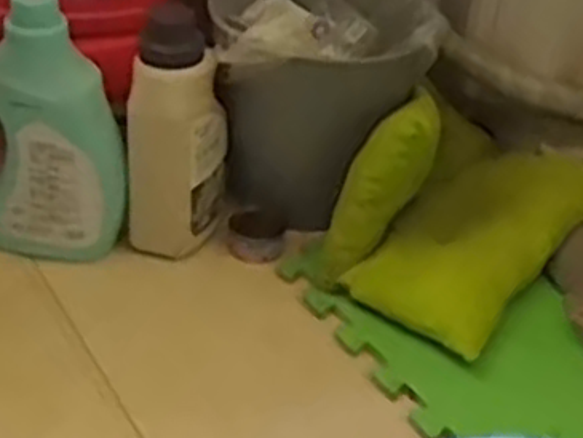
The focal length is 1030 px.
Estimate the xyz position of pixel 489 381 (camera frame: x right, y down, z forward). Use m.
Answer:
(0.197, 0.161, 1.022)

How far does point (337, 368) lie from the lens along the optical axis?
1045 mm

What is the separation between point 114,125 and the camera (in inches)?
42.51

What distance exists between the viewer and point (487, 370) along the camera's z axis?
1.03 meters

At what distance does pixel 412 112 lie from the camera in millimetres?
1036

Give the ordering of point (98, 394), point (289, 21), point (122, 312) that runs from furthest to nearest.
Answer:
point (289, 21) > point (122, 312) > point (98, 394)

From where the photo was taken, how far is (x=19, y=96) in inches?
39.71

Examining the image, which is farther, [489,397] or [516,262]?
[516,262]

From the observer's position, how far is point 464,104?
1369 mm

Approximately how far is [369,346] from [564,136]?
0.45 m

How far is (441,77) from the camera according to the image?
53.45 inches

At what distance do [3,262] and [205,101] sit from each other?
27.8 cm

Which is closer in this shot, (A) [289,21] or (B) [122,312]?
(B) [122,312]

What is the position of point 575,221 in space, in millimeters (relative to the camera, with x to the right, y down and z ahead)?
(320, 3, 1156)

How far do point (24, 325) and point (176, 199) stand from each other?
20.8 cm

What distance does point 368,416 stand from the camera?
3.236 feet

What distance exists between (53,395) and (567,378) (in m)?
0.51

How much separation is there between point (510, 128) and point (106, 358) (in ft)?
2.09

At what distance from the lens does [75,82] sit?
104.0cm

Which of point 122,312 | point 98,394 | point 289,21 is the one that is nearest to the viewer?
point 98,394

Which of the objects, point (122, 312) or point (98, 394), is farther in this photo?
point (122, 312)

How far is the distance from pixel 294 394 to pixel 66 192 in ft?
1.04

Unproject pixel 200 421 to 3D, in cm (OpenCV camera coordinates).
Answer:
(-8.7, 19.2, 98.0)
